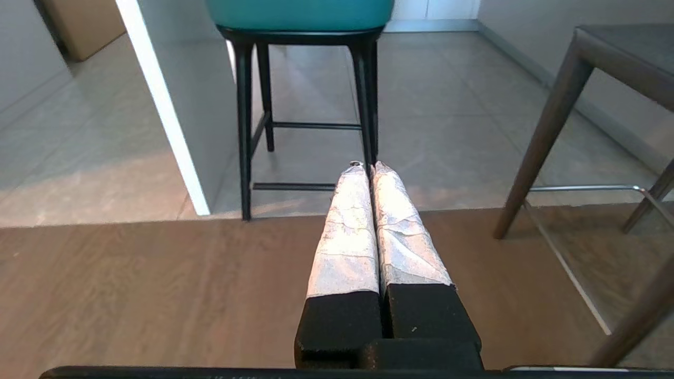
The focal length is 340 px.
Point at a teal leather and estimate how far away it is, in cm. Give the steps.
Location: (307, 19)
Edge pixels: (211, 15), (390, 15)
Size in the image = 390 - 211 = 179 px
Actual size ≈ 35.5 cm
Depth = focal length * actual size / size in the image = 340 * 35.5 / 179 = 67.4 cm
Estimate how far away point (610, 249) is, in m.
0.943
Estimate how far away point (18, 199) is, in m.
1.106
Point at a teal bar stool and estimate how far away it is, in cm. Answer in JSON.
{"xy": [256, 22], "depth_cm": 65.5}
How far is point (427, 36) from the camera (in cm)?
236.2
